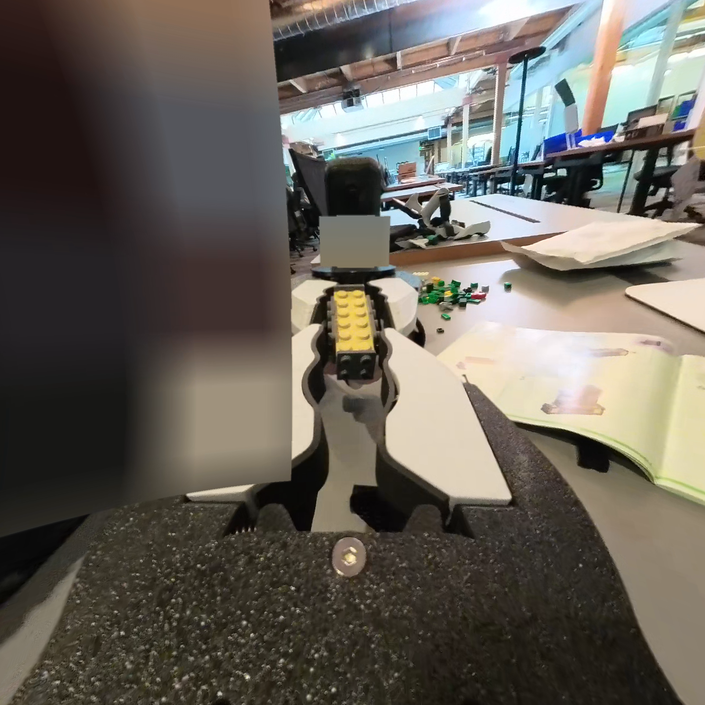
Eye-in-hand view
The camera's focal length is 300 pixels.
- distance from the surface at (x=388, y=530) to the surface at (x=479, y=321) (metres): 0.310
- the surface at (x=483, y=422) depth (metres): 0.080
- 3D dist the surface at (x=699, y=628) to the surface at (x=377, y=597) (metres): 0.186
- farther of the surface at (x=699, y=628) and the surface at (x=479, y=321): surface at (x=479, y=321)
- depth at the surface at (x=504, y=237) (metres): 0.688
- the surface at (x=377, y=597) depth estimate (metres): 0.045
